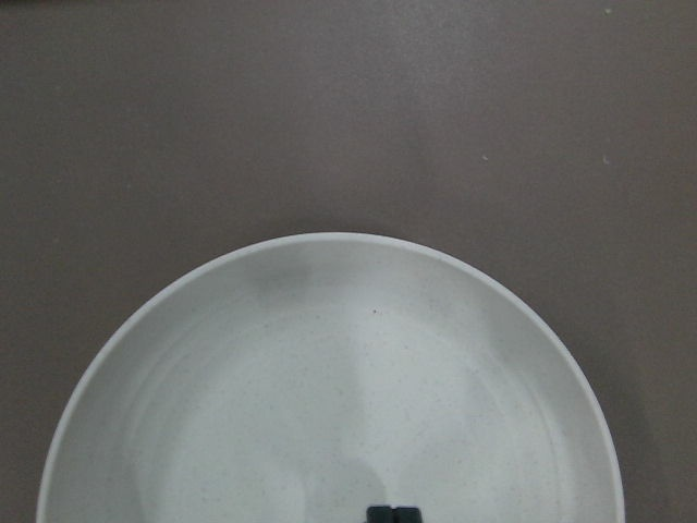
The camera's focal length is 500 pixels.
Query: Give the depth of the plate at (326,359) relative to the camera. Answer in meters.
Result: It's about 0.197 meters away.
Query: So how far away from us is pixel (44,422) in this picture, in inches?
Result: Close to 7.6 inches.
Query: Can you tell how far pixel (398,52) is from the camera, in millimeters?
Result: Looks like 216 millimeters.
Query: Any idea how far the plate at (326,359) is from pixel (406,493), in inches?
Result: roughly 2.4 inches
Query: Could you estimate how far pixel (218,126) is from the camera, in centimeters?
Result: Around 20.9 centimeters.
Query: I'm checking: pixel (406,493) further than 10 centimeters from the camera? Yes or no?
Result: yes
